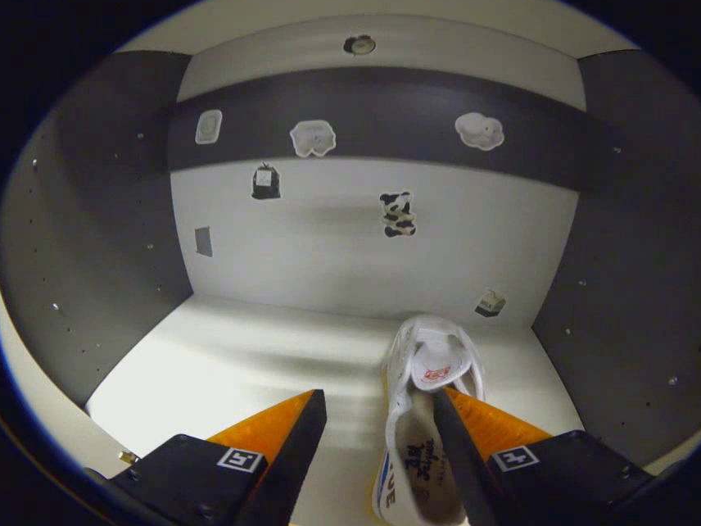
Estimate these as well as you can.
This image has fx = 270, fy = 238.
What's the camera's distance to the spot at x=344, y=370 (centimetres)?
23.0 centimetres
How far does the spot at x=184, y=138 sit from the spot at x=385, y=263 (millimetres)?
319 millimetres
